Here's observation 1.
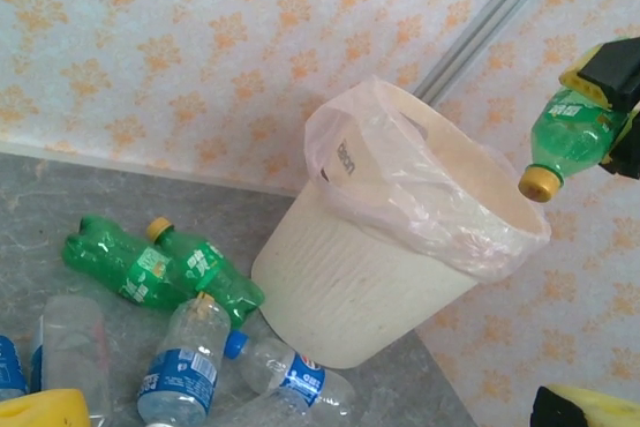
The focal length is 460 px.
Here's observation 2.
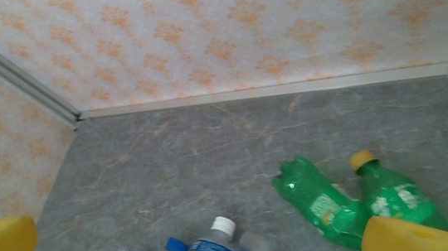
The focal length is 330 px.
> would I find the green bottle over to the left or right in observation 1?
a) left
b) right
a
